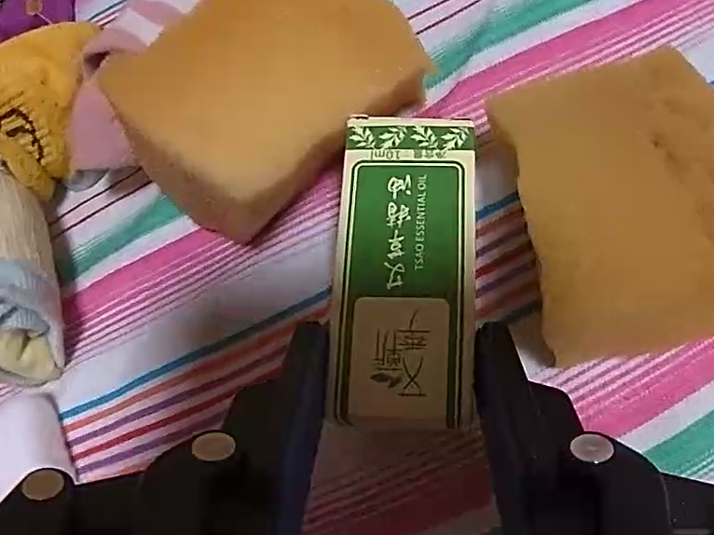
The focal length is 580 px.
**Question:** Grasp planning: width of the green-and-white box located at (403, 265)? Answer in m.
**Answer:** About 0.029 m.

